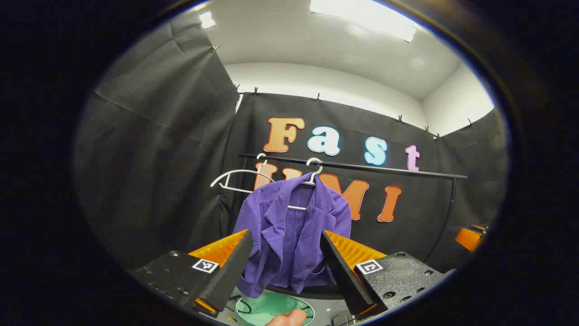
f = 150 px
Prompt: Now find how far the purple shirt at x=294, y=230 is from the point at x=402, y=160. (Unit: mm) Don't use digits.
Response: One thousand millimetres.

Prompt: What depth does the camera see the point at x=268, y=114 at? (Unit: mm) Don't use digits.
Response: One thousand seventy-three millimetres.

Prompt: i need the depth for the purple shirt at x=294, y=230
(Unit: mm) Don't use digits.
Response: Four hundred fifty-nine millimetres.

